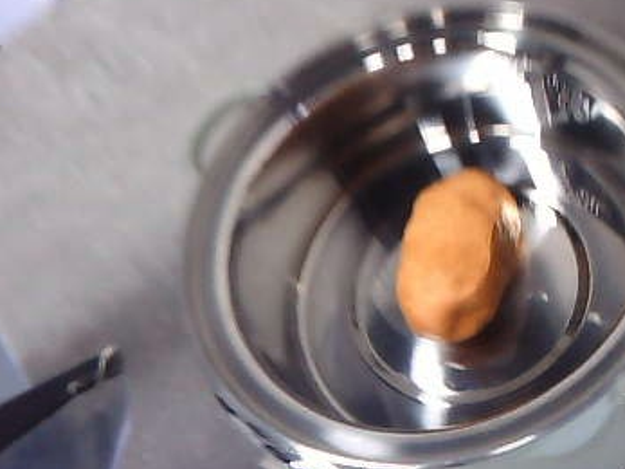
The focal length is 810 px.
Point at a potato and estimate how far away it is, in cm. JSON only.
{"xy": [458, 253], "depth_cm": 38.4}
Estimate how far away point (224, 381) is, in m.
0.359
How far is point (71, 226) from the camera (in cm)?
59.9
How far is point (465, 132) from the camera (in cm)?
44.9
